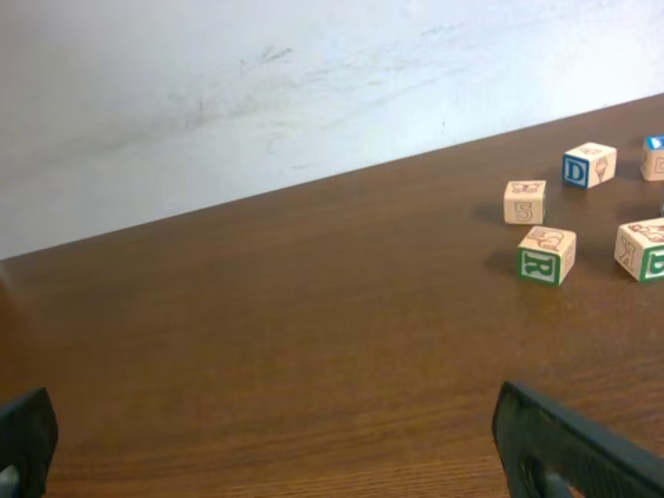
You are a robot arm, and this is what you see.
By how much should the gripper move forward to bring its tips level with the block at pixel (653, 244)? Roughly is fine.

198 mm.

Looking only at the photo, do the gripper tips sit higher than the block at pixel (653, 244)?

No.

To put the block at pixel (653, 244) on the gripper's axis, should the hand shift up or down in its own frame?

Down.

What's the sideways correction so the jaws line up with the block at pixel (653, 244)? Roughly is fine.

Right: 250 mm.

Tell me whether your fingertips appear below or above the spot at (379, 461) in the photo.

Above.

